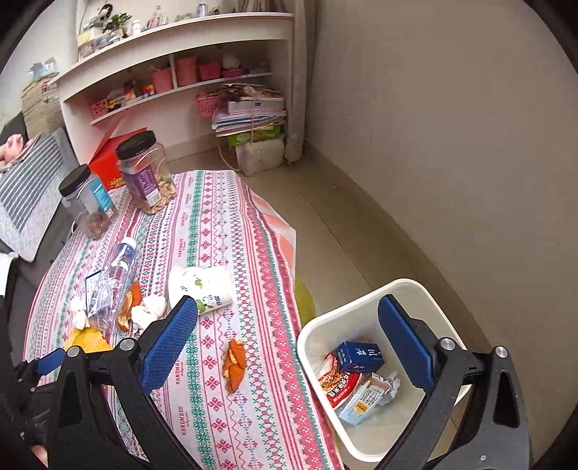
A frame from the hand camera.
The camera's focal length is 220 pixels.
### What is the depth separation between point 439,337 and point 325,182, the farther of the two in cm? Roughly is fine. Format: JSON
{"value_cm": 71}

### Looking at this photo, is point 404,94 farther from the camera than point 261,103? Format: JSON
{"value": false}

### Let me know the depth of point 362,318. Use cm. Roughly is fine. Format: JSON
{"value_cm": 36}

